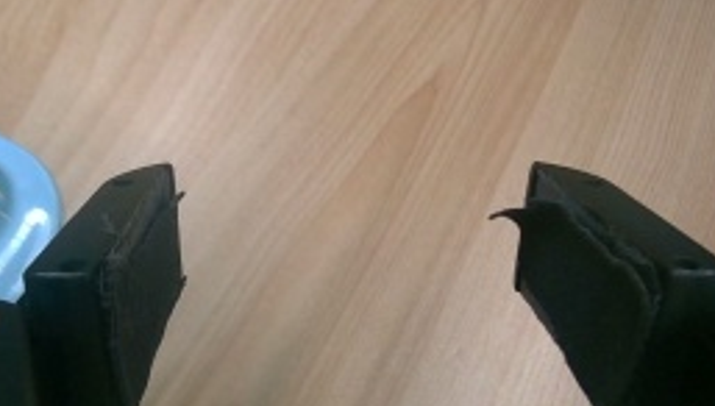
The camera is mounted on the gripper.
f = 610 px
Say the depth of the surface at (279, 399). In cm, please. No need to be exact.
Estimated at 18 cm.
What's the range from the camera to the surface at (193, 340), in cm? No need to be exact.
Roughly 18 cm from the viewpoint.
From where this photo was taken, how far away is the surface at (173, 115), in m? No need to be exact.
0.22 m, roughly.
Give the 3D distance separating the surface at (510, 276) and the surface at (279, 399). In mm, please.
Around 86 mm, point to point.
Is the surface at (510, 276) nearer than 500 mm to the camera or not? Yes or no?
Yes
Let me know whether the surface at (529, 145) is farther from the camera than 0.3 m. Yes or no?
No
